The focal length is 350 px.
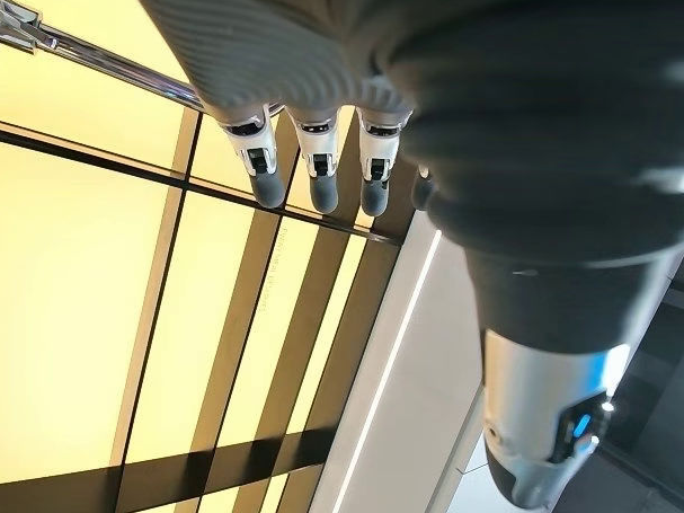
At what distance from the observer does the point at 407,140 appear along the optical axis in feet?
0.206

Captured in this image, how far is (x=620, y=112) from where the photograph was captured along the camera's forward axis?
0.045 metres

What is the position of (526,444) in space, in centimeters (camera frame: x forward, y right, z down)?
(7.1, 3.9, 4.0)

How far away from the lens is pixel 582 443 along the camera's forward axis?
0.068m

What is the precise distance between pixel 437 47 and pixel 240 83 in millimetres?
50

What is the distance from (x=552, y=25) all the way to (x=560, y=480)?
0.280 feet

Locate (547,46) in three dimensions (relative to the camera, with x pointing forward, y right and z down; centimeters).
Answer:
(4.5, 2.5, -2.6)

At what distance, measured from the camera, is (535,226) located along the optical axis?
5.4 centimetres

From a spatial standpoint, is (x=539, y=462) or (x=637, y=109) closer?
(x=637, y=109)

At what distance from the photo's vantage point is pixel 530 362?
0.064 meters

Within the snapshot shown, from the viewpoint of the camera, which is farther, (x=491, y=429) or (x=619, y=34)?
(x=491, y=429)

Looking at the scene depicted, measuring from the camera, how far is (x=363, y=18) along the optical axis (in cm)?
5.5

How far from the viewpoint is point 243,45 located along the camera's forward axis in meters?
0.072

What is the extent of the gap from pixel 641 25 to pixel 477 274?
40 mm

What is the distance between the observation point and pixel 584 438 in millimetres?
67

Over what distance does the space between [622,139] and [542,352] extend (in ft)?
0.119

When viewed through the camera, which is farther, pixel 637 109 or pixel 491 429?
pixel 491 429

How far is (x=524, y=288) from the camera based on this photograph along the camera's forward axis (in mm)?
60

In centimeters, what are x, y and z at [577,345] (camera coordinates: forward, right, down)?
(5.9, 4.1, 1.6)

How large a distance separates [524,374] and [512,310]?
0.046ft
